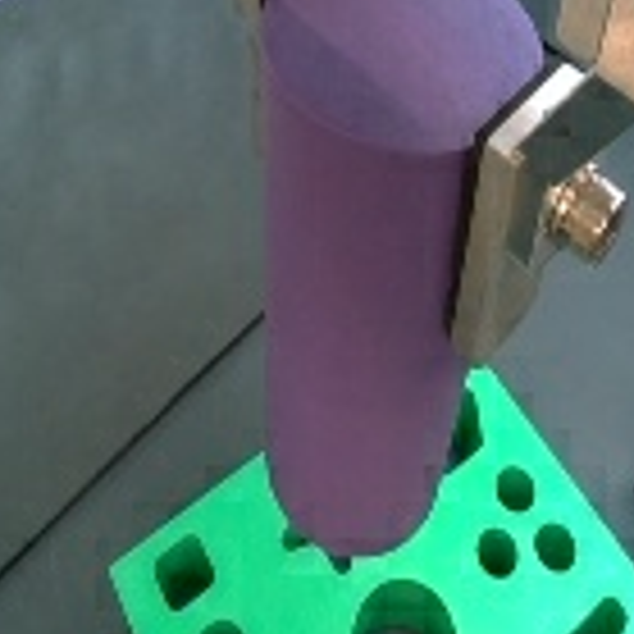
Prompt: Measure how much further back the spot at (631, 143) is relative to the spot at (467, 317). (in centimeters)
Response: 47.2 centimetres.

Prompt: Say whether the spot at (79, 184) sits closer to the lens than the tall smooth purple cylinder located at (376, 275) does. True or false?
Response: False.

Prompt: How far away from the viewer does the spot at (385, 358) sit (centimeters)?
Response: 13.6 centimetres.

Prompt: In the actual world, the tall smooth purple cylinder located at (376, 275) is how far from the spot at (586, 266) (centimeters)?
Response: 45.1 centimetres.

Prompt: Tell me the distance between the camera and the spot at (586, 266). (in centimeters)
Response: 53.3 centimetres.

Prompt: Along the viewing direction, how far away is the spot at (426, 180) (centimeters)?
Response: 11.3 centimetres.

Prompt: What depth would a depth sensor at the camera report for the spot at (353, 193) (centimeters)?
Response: 11.6 centimetres.

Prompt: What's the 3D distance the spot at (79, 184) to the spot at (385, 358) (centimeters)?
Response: 35.0 centimetres.

